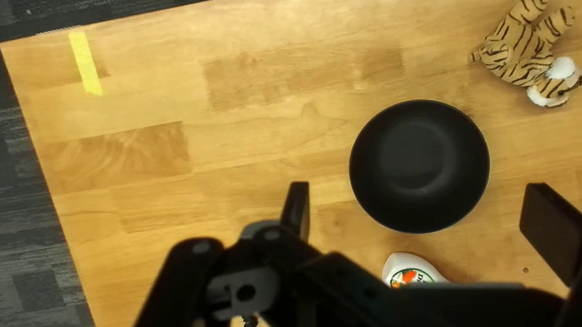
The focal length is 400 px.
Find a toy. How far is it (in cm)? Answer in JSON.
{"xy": [515, 53], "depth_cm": 46.2}
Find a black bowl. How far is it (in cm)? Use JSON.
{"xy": [418, 171], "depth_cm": 55.4}
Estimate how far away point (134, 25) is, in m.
0.543
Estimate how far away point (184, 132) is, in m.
0.570
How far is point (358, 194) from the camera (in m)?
0.517
